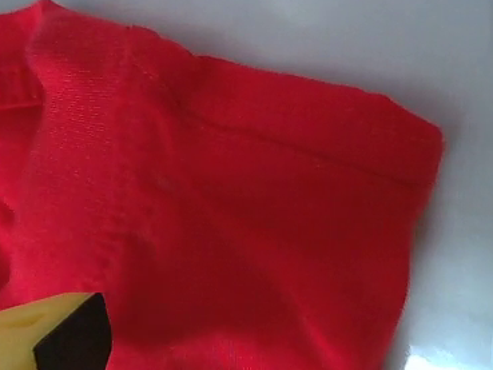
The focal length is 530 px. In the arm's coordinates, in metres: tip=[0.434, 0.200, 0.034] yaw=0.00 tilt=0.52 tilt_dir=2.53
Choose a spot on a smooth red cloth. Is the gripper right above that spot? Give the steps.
Smooth red cloth: pixel (237, 205)
Where the gripper would land: (304, 318)
Offset right in the picture ≈ -0.015 m
Offset up in the picture ≈ 0.019 m
Picture right, in the arm's axes = (cos(yaw), sin(yaw)) = (cos(0.00), sin(0.00)) = (1.000, 0.000)
Picture up, in the arm's axes = (-sin(yaw), cos(yaw)) = (0.000, 1.000)
Move = offset right · picture right + offset up · picture up = -0.015 · (1.000, 0.000) + 0.019 · (0.000, 1.000) = (-0.015, 0.019) m
New position = tip + move = (0.434, 0.200) + (-0.015, 0.019) = (0.419, 0.219) m
Length of the move = √((-0.015)² + 0.019²) = 0.024 m
Lined up (within 0.02 m)? 0.024 ≥ 0.02, so no
